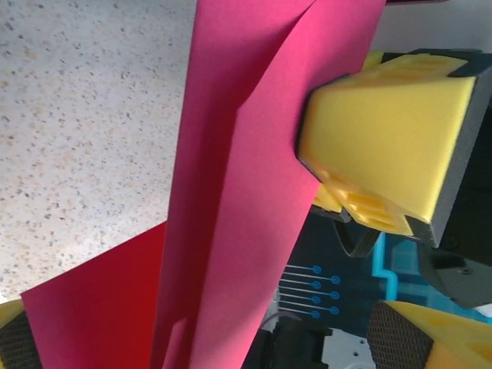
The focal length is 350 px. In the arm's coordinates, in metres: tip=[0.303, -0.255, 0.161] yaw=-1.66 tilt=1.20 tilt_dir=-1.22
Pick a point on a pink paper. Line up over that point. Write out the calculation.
Pink paper: at (274, 36)
Going straight down, the gripper lands at: (211, 315)
Offset right in the picture ≈ -0.019 m, after correcting for the viewing angle (in raw pixels, the point is right of the landing spot)
Offset up in the picture ≈ 0.064 m
Picture right, in the arm's axes = (cos(yaw), sin(yaw)) = (cos(-1.66), sin(-1.66)) = (-0.089, -0.996)
Picture up, in the arm's axes = (-sin(yaw), cos(yaw)) = (0.996, -0.089)
Move = offset right × picture right + offset up × picture up = -0.019 × (-0.089, -0.996) + 0.064 × (0.996, -0.089) = (0.065, 0.013) m
Target = tip + move = (0.303, -0.255) + (0.065, 0.013) = (0.368, -0.242) m
Length of the move = √(0.065² + 0.013²) = 0.066 m
Lined up already (within 0.02 m)? 0.066 ≥ 0.02, so no
